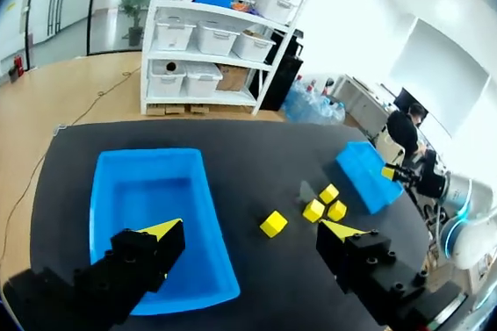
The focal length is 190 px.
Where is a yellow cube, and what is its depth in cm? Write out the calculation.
Position in the image: (275, 221)
Opposite edges: (265, 233), (282, 216)
Apparent size = √((282 − 265)² + (233 − 216)²) = 24 px
Real size ≈ 4.1 cm
Depth = focal length × real size ÷ apparent size = 190 × 4.1 ÷ 24 = 32.5 cm
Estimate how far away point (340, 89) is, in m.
2.525
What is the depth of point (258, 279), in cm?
24.3
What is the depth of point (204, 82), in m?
1.411
